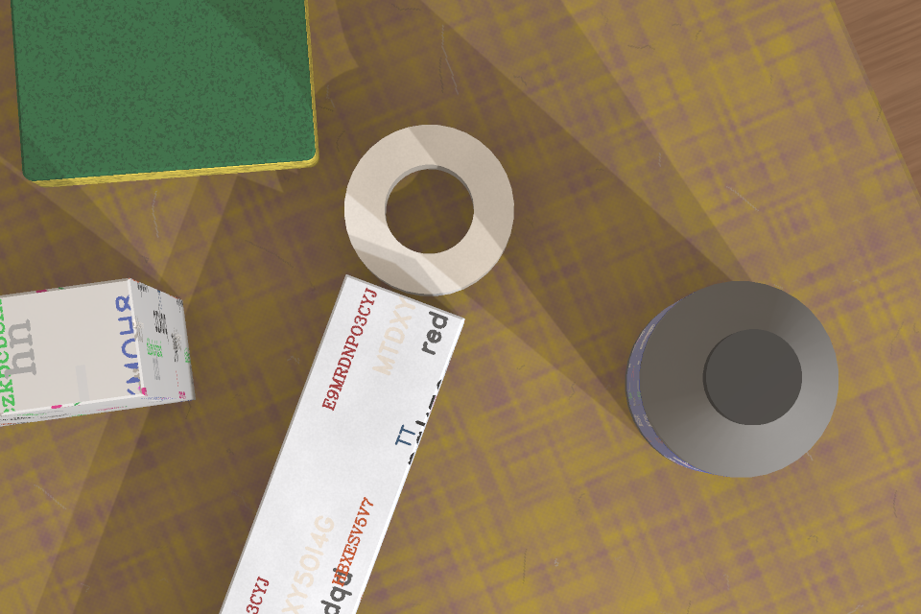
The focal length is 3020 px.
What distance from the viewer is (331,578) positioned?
1.05 meters

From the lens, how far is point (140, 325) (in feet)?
3.06

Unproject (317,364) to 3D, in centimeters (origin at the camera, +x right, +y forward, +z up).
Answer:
(-5.0, 105.5, -2.0)

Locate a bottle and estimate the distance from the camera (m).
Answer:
(733, 380), 0.940 m

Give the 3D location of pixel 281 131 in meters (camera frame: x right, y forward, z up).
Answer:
(-0.063, 1.061, 0.062)

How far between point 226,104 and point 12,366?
177mm

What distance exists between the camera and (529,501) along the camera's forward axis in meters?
1.09

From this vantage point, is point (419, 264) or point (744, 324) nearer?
point (744, 324)

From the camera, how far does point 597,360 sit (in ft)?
3.59

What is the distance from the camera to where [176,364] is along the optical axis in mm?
1034

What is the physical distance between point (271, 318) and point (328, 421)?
58 mm

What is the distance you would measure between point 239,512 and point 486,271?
0.413 ft

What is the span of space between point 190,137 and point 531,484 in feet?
0.57

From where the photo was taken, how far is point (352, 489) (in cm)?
105.4

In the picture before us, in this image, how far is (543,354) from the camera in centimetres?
109.4

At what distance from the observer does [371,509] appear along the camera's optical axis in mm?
1054

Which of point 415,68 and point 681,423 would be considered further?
point 415,68
